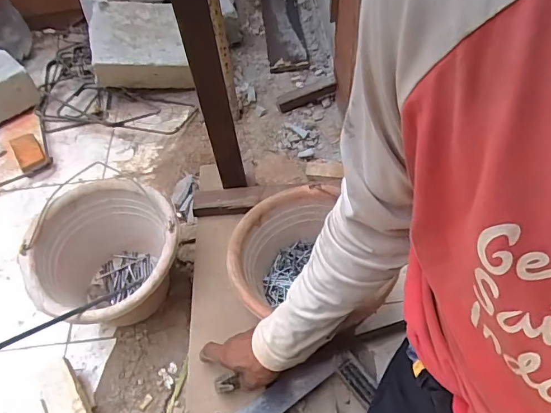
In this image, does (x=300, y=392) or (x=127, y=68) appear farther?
(x=127, y=68)

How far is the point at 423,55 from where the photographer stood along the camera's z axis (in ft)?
0.690

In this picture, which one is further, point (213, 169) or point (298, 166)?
point (298, 166)

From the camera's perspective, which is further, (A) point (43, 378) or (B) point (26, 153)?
(B) point (26, 153)

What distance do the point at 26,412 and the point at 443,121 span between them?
0.724 metres

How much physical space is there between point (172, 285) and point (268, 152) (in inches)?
15.61

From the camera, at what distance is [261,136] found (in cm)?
109.2

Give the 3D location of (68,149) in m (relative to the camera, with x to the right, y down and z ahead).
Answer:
(-0.517, -0.142, 1.107)

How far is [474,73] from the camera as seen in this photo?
7.71 inches

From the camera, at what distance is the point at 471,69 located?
0.642ft

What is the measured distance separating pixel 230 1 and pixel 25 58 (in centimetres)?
66.5

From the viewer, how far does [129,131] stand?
1102 mm

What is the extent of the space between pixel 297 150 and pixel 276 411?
2.019 feet

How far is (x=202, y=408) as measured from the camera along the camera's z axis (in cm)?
62.4

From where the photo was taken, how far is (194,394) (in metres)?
0.639

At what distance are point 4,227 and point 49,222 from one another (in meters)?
0.296

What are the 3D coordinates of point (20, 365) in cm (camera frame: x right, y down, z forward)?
(-42.5, 26.6, 73.5)

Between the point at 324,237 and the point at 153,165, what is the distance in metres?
0.660

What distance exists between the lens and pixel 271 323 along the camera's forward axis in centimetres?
54.0

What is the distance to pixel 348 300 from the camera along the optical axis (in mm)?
499

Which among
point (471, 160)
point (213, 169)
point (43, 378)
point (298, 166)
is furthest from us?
point (298, 166)

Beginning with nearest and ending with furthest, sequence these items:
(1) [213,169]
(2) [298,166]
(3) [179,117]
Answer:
(1) [213,169], (2) [298,166], (3) [179,117]

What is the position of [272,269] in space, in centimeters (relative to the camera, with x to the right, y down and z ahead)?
(-0.5, 10.9, 77.0)
